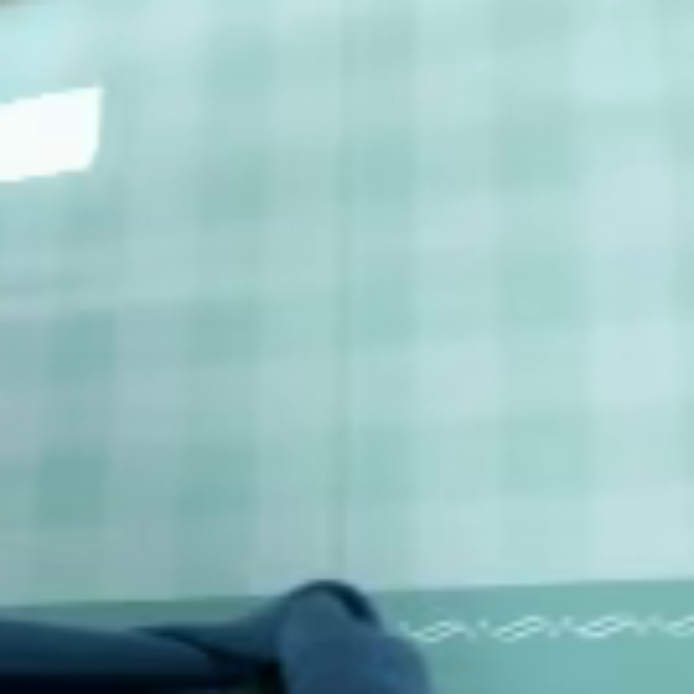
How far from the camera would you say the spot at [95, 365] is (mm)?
608 mm
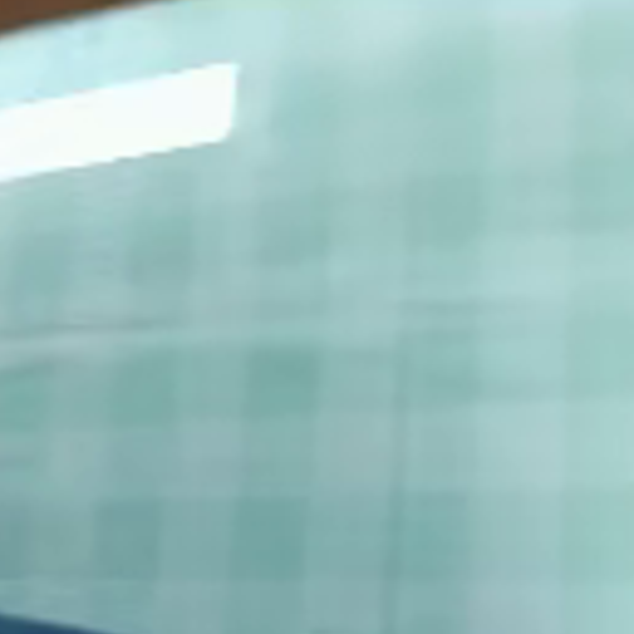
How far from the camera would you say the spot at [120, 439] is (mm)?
573 mm
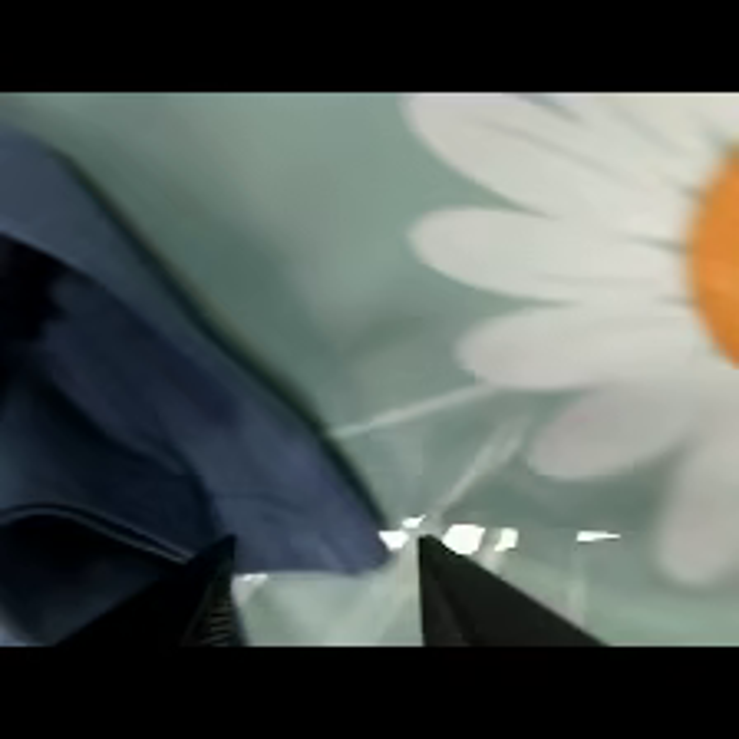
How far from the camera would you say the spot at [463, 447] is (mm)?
168 mm
